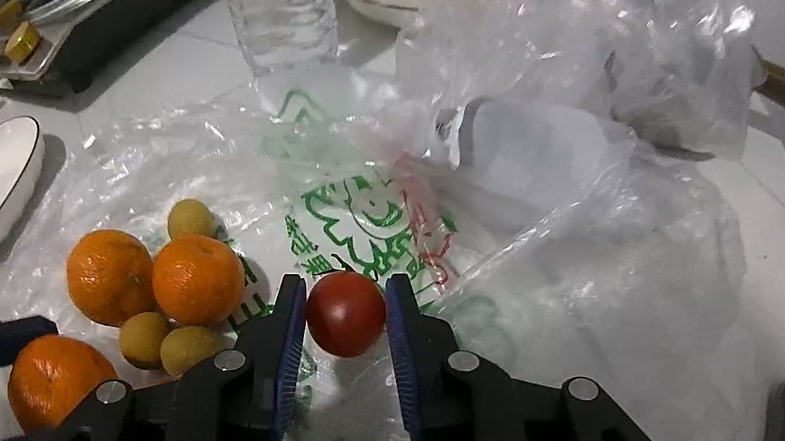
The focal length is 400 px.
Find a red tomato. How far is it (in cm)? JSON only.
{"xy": [345, 322], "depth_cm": 10.9}
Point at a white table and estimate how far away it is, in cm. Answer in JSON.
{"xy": [143, 81], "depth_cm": 32.5}
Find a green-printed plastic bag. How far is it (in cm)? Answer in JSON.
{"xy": [350, 211], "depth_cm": 19.4}
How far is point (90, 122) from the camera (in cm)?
29.6
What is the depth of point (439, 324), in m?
0.094
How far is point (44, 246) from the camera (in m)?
0.168
